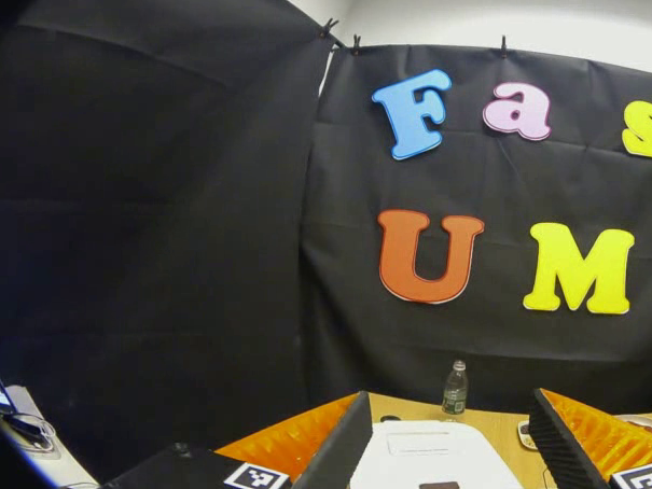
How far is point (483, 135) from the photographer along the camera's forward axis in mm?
936

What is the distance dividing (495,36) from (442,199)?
83.9cm

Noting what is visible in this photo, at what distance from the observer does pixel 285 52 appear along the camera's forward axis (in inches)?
38.25

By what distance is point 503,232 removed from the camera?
888mm

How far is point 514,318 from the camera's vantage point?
0.847m

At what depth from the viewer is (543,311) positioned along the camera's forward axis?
31.97 inches

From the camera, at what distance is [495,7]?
1.035 m

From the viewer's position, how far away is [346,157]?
1.103 metres

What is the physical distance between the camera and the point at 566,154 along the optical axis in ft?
2.647

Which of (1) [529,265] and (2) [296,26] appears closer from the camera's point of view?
(1) [529,265]

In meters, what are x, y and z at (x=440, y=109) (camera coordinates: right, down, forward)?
(0.342, -0.511, 1.009)

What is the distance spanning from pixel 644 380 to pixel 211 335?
4.189 feet

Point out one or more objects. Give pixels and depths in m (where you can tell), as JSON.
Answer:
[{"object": "closed rice cooker", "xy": [435, 488]}, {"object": "bottle", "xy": [456, 390], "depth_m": 0.716}]

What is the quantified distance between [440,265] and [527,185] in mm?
381

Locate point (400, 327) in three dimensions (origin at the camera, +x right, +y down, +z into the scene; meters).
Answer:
(0.211, 0.284, 0.984)

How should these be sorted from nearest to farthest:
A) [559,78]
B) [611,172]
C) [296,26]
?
[611,172]
[559,78]
[296,26]

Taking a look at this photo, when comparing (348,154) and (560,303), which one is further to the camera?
(348,154)

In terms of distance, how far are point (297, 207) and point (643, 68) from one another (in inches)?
53.91
